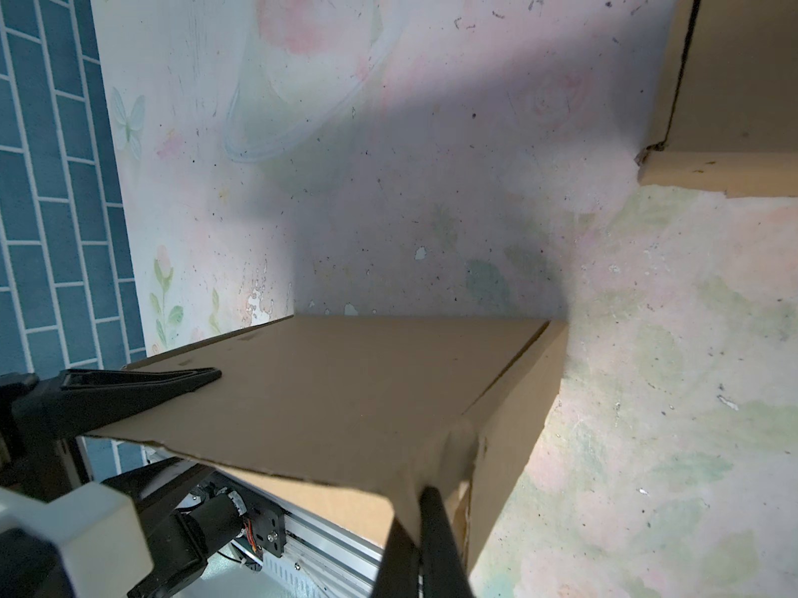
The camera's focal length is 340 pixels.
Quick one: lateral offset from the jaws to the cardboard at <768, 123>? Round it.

15 centimetres to the right

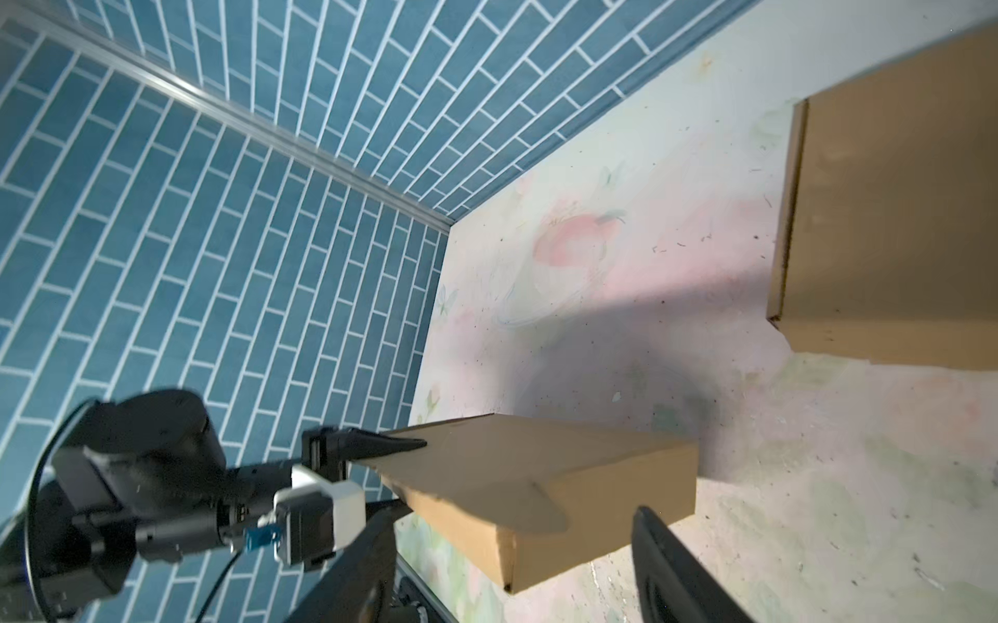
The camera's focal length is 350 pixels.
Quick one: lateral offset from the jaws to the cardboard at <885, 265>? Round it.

22 centimetres to the right

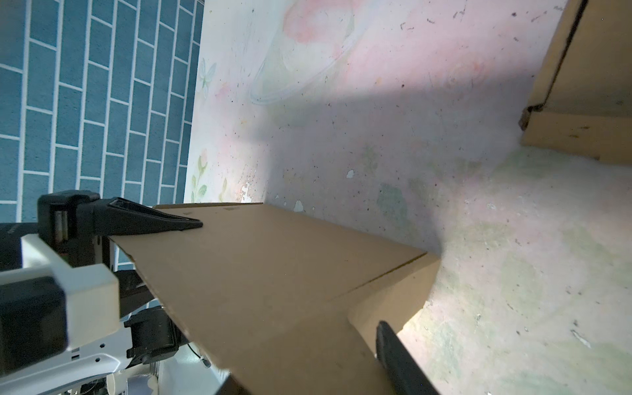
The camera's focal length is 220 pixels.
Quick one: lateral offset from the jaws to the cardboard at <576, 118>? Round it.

15 centimetres to the right

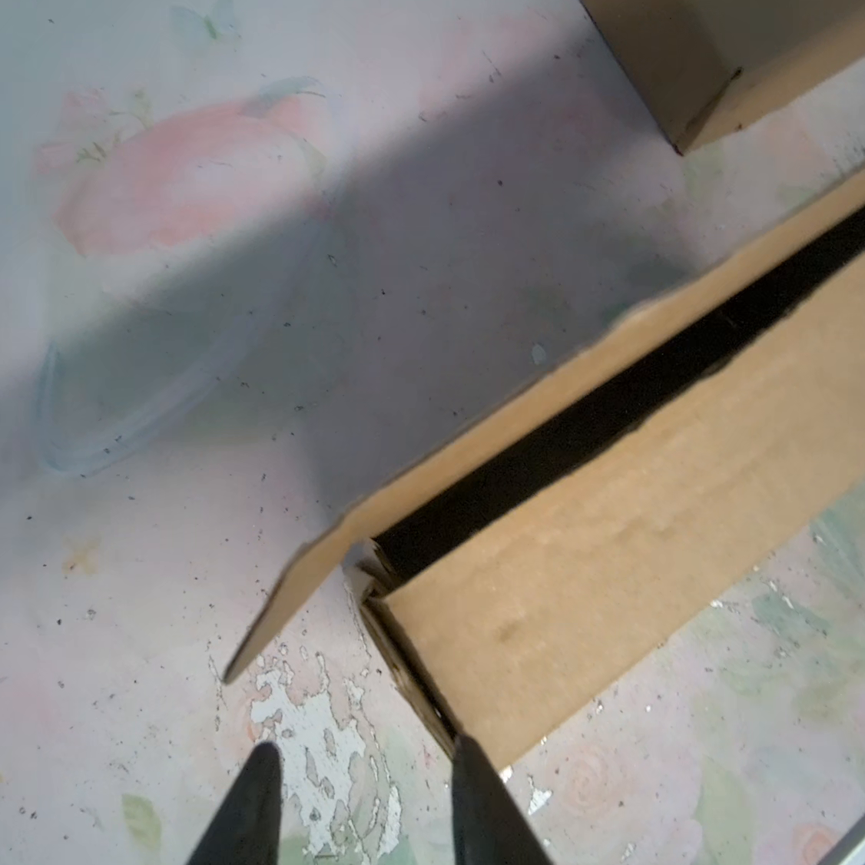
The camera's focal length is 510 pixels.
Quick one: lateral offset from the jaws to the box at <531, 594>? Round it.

5 centimetres to the right

